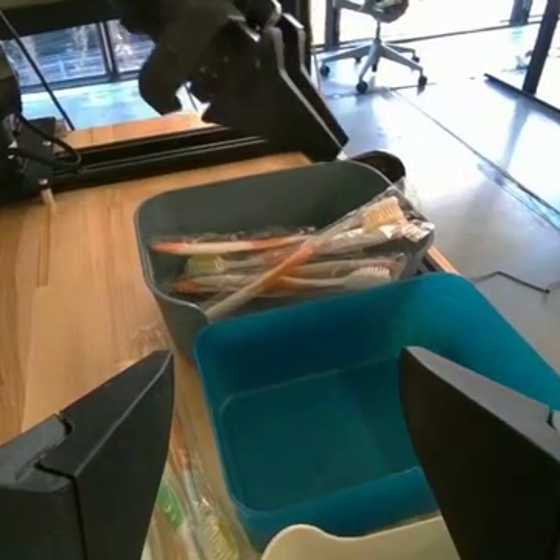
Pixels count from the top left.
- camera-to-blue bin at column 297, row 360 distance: 34.6 cm
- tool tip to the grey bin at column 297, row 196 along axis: 34.0 cm
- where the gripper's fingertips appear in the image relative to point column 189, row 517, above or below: above
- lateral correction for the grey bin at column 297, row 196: right
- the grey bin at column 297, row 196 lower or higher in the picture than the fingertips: higher
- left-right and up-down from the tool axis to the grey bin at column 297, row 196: 3.2 cm to the right / 3.2 cm down
